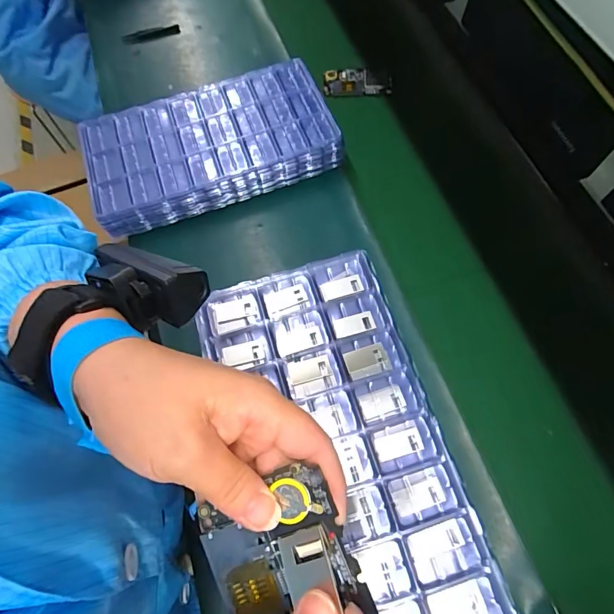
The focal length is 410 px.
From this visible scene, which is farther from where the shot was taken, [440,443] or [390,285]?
[390,285]

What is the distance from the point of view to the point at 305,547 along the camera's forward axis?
18.8cm

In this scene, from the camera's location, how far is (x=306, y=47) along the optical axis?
1005 mm

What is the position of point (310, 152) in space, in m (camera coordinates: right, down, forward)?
(0.007, -0.239, 0.643)

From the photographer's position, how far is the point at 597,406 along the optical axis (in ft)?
1.909

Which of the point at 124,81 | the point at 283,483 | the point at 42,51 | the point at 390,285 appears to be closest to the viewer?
the point at 283,483

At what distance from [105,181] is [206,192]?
0.547 feet

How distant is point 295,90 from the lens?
70.7 cm

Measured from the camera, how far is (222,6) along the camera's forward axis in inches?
34.67

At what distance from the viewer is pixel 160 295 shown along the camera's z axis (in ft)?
0.769

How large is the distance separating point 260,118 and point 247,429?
2.019 ft

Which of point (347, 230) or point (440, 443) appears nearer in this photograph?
point (440, 443)

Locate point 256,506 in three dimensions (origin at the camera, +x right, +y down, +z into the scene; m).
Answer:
(-0.022, 0.089, 0.184)

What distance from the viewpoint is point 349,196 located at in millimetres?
634

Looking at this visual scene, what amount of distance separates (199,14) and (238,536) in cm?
101.3

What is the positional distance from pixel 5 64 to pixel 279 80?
818 millimetres

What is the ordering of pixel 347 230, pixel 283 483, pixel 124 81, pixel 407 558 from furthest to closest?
pixel 124 81 > pixel 347 230 > pixel 407 558 > pixel 283 483

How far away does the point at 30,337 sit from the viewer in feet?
0.668

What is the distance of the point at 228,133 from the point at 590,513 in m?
0.776

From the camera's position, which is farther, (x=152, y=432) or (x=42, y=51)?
(x=42, y=51)

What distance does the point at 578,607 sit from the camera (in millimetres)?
482

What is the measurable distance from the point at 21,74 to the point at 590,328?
1.383m

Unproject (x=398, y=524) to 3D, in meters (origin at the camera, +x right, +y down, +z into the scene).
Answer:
(0.084, 0.199, 0.374)
